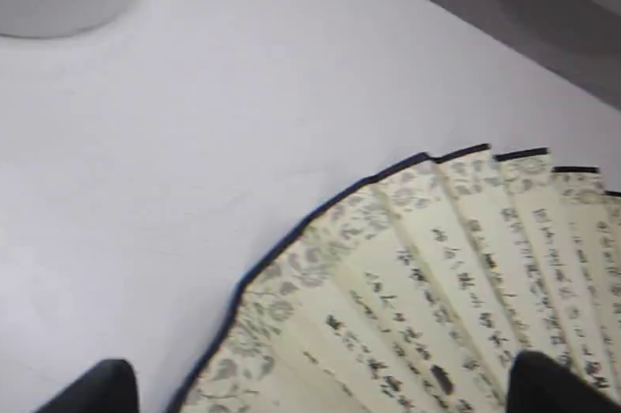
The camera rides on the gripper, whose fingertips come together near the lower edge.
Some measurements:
To center on the fan, the arm must translate right.
The fan lies ahead of the gripper tips, along the gripper axis, by 9.7 inches.
